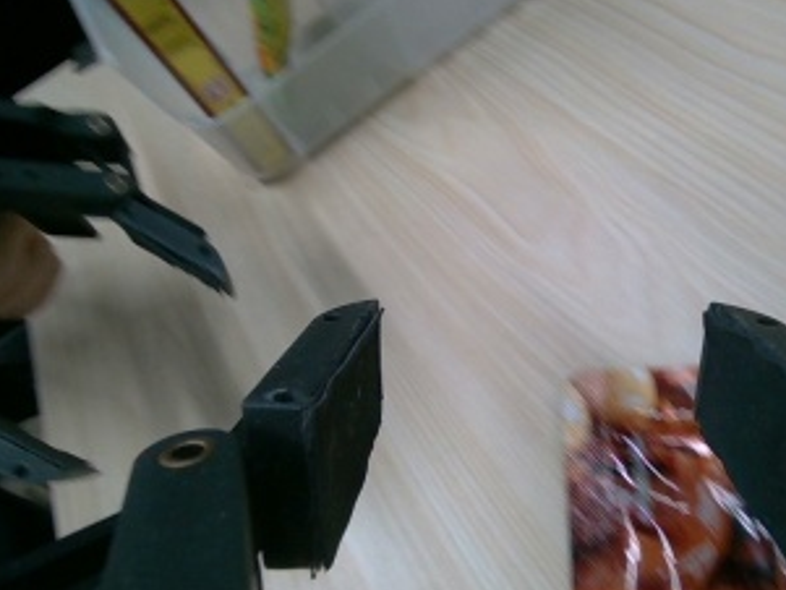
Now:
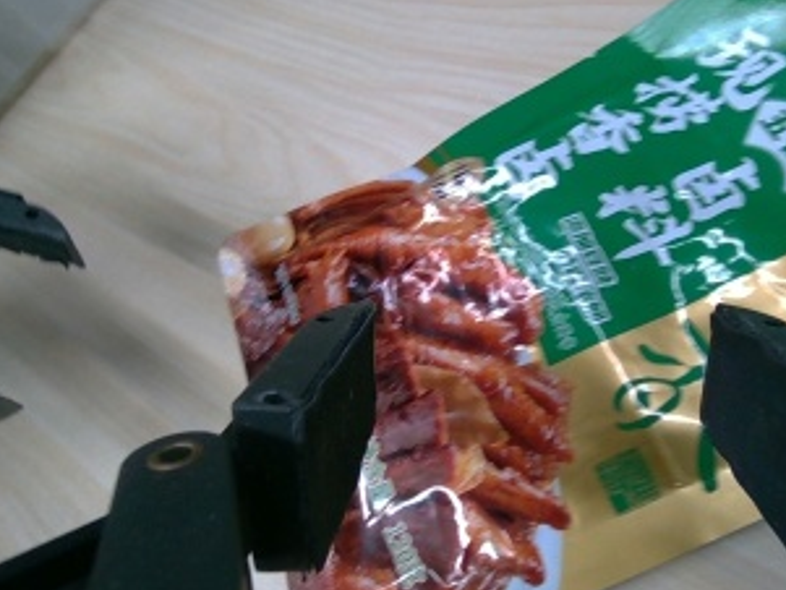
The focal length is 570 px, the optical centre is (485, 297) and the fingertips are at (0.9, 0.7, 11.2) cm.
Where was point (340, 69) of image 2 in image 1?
[732, 202]
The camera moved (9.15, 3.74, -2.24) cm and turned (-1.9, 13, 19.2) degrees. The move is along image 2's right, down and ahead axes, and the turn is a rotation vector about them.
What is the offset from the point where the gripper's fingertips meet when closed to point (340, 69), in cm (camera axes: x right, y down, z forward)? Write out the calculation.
Same point in image 1: (732, 202)
Lens distortion: small
Corrected for the turn = (732, 202) rotated by (1.9, -13, -19.2) degrees = (549, 138)
Parallax in x = 549 - 340 = 209 px
Pixels from centre = 549 - 485 = 64 px
Depth = (focal length · move right - pixels from centre · move ahead) / parallax = (570 · 9.15 - 64 · (-2.24)) / 209 = (5215.5 - (-143.36)) / 209 = 5358.86 / 209 = 25.6 cm
Right of the camera ≈ -6.5 cm
Down from the camera ≈ -10.4 cm
From the fingertips = (right, down, depth) - fingertips = (-6.5, -10.4, 25.6) - (0.9, 0.7, 11.2) = (-7.4, -11.1, 14.4) cm
Would the fingertips close on that exact spot? no
